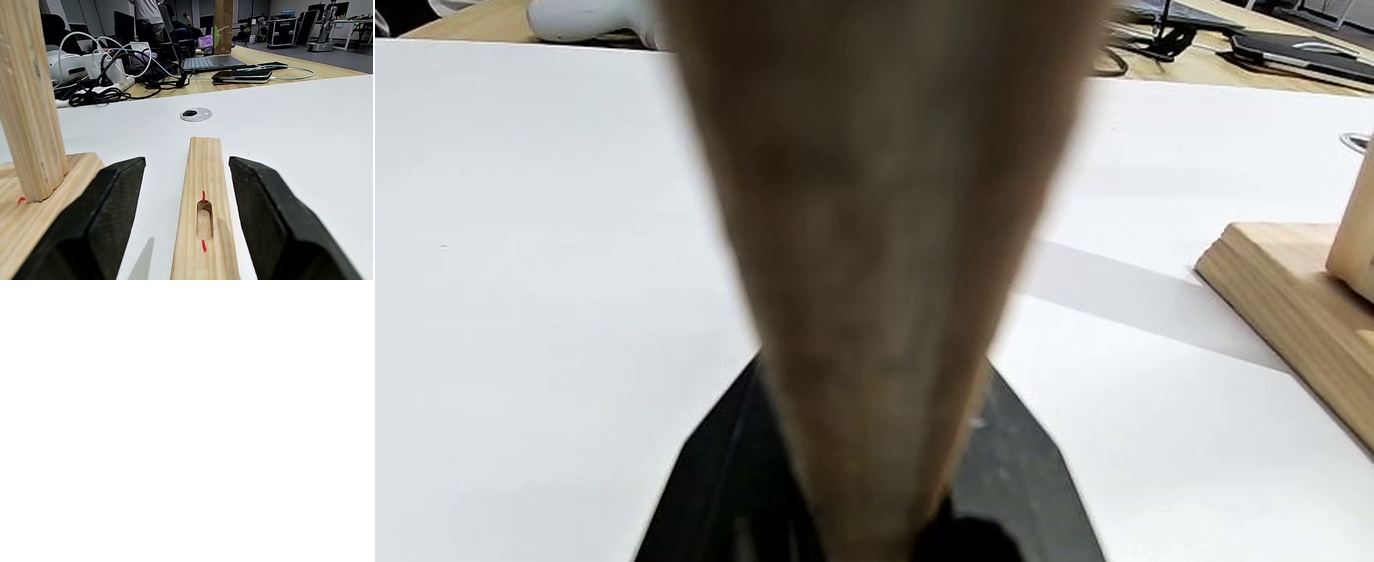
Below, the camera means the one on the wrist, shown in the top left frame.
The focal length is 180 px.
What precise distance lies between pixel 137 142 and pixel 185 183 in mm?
138

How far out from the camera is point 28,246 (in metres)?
0.11

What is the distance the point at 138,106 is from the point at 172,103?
7.4 centimetres

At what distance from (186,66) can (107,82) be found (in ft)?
1.16

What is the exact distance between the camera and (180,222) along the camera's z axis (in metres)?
0.12

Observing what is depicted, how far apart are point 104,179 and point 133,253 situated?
0.08 metres

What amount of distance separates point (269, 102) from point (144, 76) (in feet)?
1.50

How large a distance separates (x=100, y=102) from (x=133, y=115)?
135mm

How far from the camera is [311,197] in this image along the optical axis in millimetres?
151

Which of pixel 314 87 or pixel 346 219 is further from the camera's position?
pixel 314 87

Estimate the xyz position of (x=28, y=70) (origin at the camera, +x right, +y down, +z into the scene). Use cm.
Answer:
(-10.2, -5.2, 11.3)

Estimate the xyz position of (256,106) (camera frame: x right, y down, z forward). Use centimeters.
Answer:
(12.7, -7.8, 32.1)

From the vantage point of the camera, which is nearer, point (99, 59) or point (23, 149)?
point (23, 149)

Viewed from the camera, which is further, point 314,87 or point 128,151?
point 314,87

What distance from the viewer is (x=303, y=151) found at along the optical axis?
0.20 meters

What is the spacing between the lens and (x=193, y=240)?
0.11 m

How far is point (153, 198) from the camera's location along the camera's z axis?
0.17m

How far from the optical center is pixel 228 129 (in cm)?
26.3

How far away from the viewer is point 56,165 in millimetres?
148

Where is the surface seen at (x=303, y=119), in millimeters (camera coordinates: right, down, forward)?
(175, -46, 266)

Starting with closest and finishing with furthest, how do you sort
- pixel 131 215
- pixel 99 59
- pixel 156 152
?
pixel 131 215 < pixel 156 152 < pixel 99 59

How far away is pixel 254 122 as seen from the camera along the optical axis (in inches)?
10.72

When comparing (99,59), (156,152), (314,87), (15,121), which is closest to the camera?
(15,121)
